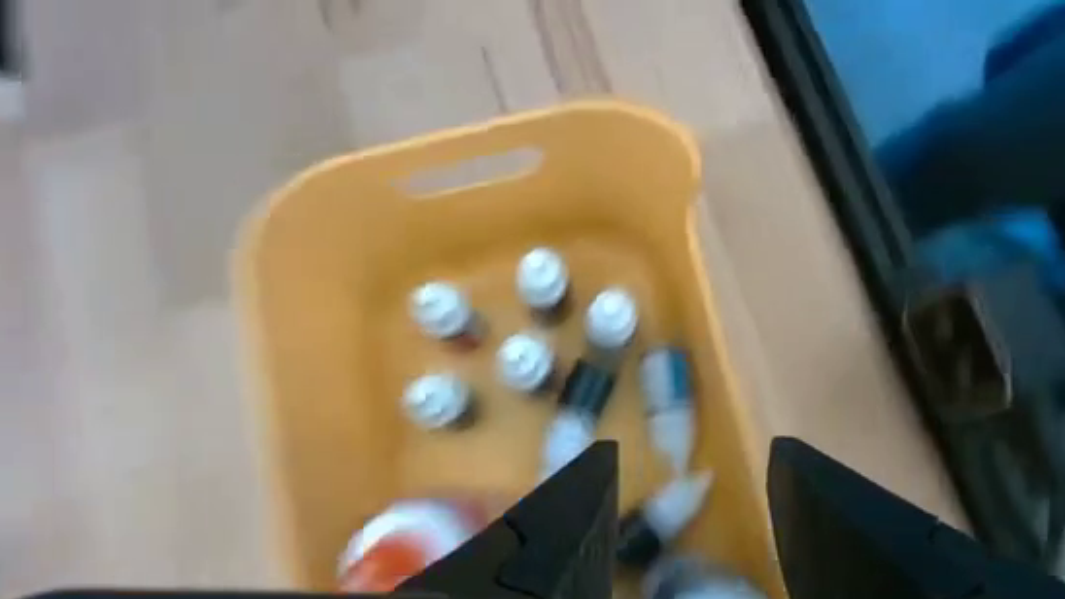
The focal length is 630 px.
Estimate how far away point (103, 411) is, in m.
0.258
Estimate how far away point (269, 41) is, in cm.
28.7
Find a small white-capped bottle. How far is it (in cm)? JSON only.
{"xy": [442, 310], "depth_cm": 21.9}
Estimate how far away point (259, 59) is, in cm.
28.6
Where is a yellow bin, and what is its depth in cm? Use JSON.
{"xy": [354, 236], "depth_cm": 21.8}
